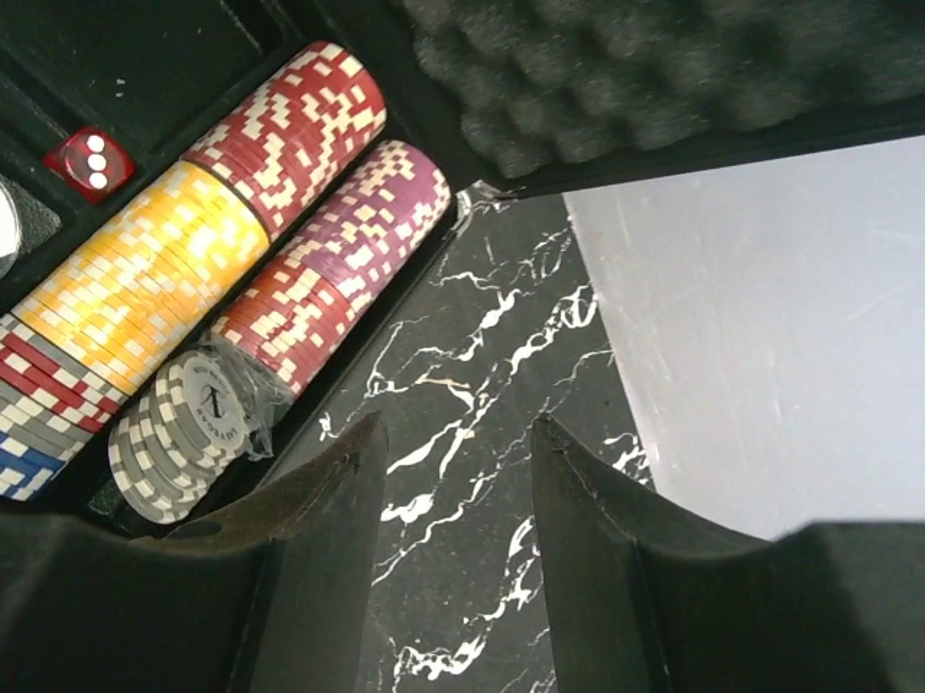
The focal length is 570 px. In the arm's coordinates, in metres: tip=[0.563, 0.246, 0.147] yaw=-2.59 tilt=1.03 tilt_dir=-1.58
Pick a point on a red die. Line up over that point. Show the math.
Red die: pixel (88, 159)
Where the gripper would land: (303, 393)
Offset right in the picture ≈ -0.067 m
Offset up in the picture ≈ 0.076 m
Picture right, in the arm's axes = (cos(yaw), sin(yaw)) = (cos(-2.59), sin(-2.59)) = (-0.852, -0.524)
Picture up, in the arm's axes = (-sin(yaw), cos(yaw)) = (0.524, -0.852)
Move = offset right × picture right + offset up × picture up = -0.067 × (-0.852, -0.524) + 0.076 × (0.524, -0.852) = (0.097, -0.030) m
Target = tip + move = (0.563, 0.246) + (0.097, -0.030) = (0.660, 0.216) m
Distance to move = √(0.097² + (-0.030)²) = 0.102 m
Already lined up (within 0.02 m)? 0.102 ≥ 0.02, so no
